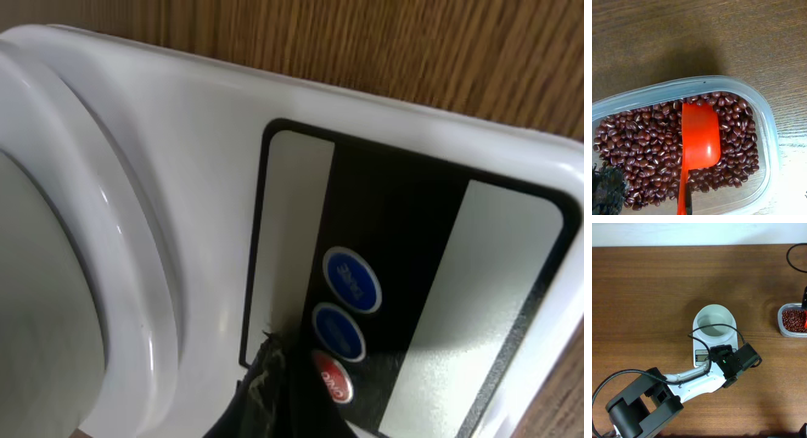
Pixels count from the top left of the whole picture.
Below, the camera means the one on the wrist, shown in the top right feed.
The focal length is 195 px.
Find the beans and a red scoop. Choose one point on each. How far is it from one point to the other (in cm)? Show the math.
Beans: at (644, 149), depth ≈ 16.6 cm
Red scoop: at (701, 140), depth ≈ 14.8 cm
Gap across the image ≈ 5.2 cm
Depth gap = 16.6 − 14.8 = 1.8 cm
Total distance = √(gap across the image² + depth gap²) = √(5.2² + 1.8²) = 5.5 cm
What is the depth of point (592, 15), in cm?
18.4
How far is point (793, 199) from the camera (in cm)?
24.4
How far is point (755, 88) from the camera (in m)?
0.207
